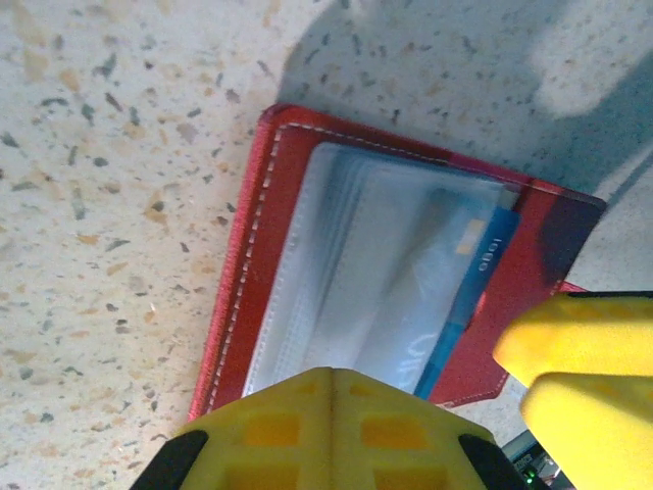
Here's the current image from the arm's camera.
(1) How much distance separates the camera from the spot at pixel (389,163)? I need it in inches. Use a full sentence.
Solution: The spot at pixel (389,163) lies at roughly 3.2 inches from the camera.
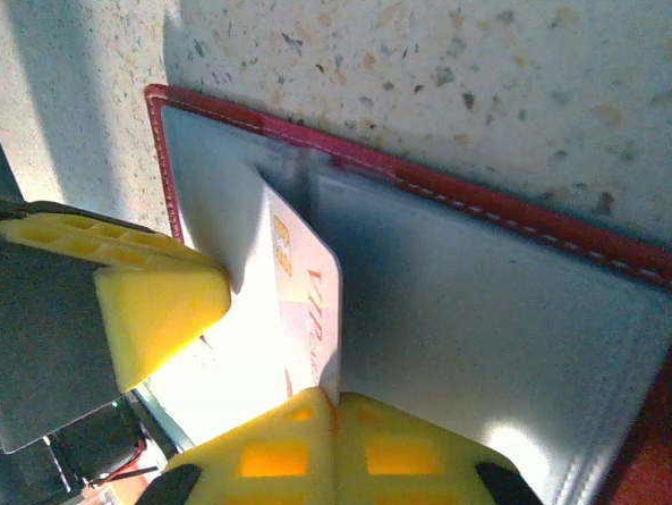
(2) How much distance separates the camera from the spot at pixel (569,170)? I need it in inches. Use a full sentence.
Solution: The spot at pixel (569,170) lies at roughly 2.4 inches from the camera.
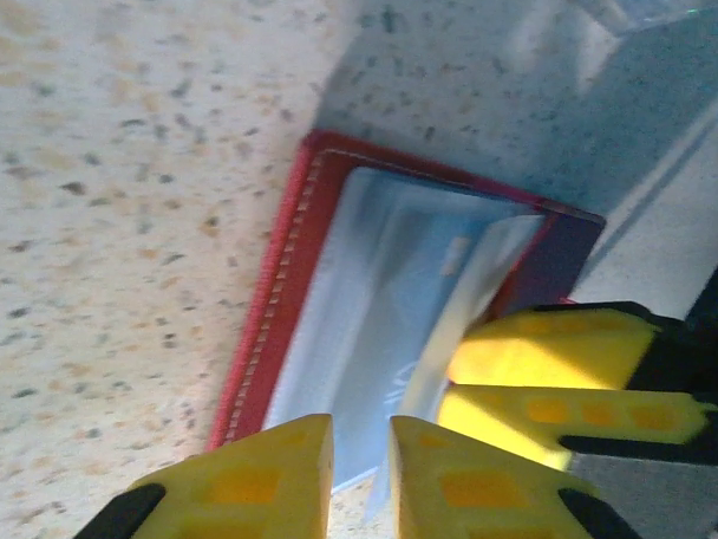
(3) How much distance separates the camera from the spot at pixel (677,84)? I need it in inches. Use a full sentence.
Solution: The spot at pixel (677,84) lies at roughly 7.7 inches from the camera.
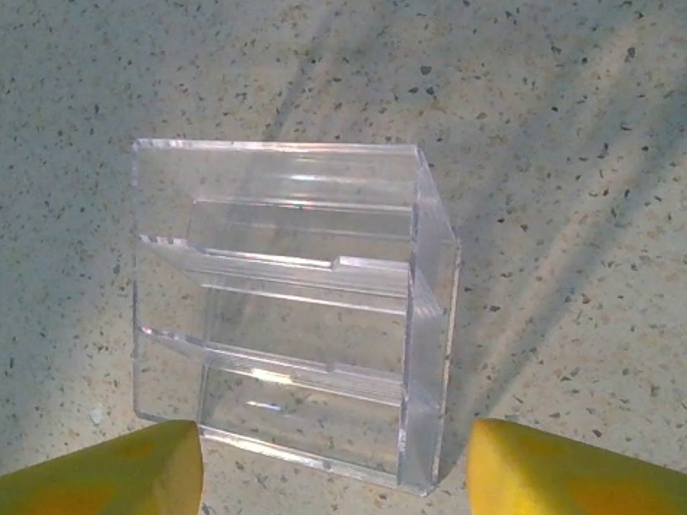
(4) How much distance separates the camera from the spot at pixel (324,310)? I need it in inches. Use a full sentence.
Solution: The spot at pixel (324,310) lies at roughly 9.1 inches from the camera.
